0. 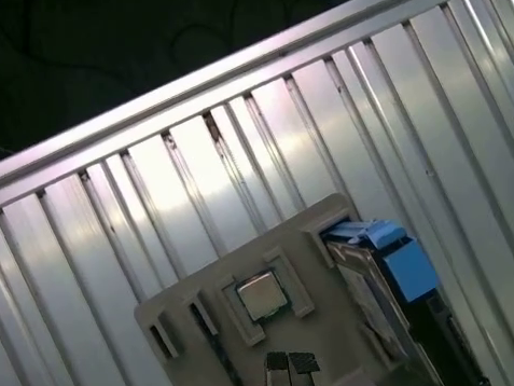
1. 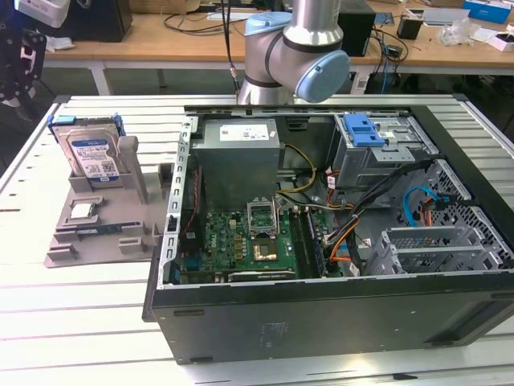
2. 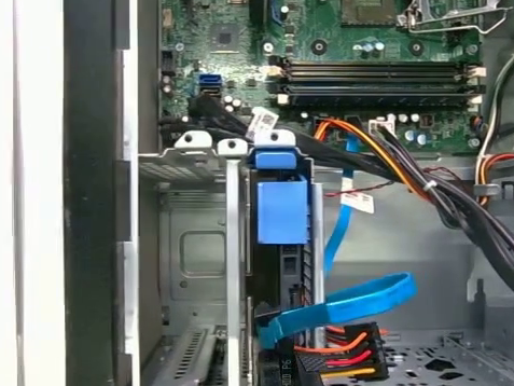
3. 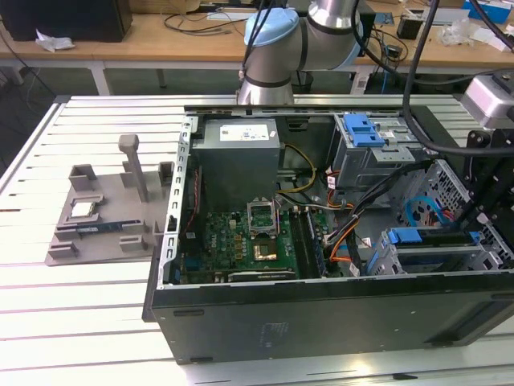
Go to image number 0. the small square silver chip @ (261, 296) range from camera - 34.9 centimetres
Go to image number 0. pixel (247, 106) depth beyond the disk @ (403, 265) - 16.7 centimetres
